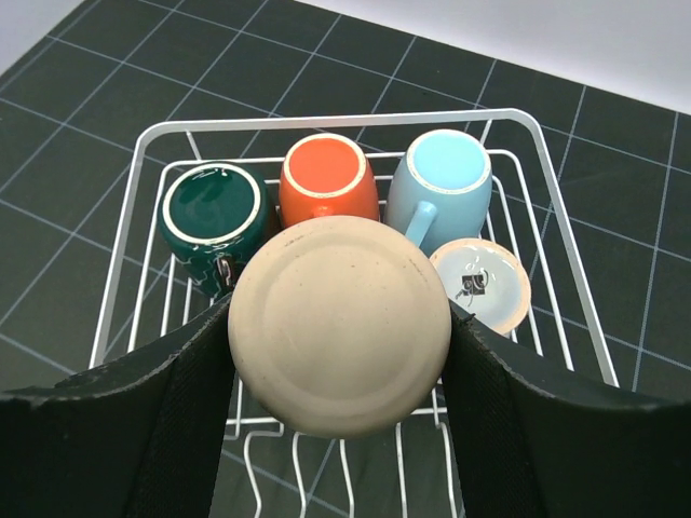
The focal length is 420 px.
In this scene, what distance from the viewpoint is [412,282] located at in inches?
4.44

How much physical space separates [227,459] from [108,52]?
501 mm

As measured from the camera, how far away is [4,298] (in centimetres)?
38.3

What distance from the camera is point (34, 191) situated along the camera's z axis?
17.08 inches

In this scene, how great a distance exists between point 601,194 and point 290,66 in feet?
1.241

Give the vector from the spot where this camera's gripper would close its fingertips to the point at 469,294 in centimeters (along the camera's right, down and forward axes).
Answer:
(7.8, 0.4, 11.2)

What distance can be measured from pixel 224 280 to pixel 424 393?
0.714ft

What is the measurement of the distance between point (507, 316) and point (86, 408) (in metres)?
0.230

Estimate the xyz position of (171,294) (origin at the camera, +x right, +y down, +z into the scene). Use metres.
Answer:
(-0.160, 0.032, 0.384)

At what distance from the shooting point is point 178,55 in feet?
1.702

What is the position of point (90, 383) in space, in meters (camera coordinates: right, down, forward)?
(-0.046, 0.022, 0.075)

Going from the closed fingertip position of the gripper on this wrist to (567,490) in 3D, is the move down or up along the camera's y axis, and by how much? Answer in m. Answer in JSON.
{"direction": "down", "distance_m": 0.019}

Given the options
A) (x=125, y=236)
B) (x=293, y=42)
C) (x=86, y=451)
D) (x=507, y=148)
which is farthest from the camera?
(x=293, y=42)

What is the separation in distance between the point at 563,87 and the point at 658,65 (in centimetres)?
9.6

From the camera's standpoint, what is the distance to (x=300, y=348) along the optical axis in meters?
0.106

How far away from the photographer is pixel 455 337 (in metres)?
0.126

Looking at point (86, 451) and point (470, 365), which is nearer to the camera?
point (86, 451)

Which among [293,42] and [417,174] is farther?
[293,42]

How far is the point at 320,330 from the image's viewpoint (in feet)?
0.352

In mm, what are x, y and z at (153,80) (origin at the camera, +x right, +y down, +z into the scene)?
(-231, -213, 501)

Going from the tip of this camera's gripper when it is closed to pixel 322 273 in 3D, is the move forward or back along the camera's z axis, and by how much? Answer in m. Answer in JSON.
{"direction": "back", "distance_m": 0.038}

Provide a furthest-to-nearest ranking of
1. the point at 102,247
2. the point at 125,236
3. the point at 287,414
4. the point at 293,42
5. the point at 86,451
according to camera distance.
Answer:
the point at 293,42 → the point at 102,247 → the point at 125,236 → the point at 287,414 → the point at 86,451

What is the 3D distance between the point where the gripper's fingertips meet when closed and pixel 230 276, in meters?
0.167

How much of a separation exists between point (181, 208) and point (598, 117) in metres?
0.458

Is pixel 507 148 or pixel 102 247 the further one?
pixel 507 148

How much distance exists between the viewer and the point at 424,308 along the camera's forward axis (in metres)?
0.111

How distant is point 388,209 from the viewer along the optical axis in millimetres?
333
